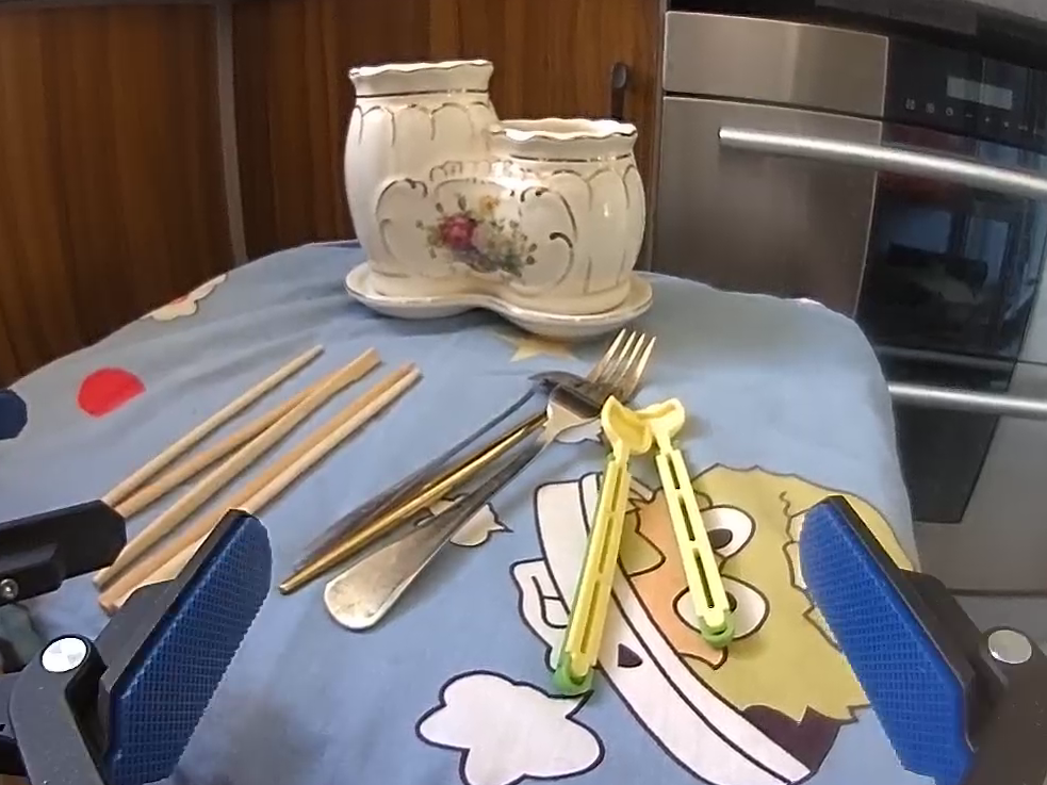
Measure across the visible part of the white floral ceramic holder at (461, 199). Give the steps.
Real span: about 16.5 cm
Opposite edges: (346, 168), (643, 200)
Apparent span = sqrt((643 - 346)^2 + (200 - 168)^2) = 299 px
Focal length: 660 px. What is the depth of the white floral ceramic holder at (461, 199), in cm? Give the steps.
Distance from the camera = focal length * real span / apparent span = 660 * 16.5 / 299 = 36.4 cm
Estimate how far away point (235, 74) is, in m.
0.641
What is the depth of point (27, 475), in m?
0.220
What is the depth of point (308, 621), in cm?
17.4
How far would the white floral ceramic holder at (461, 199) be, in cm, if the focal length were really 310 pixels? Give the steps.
Distance from the camera = focal length * real span / apparent span = 310 * 16.5 / 299 = 17.1 cm
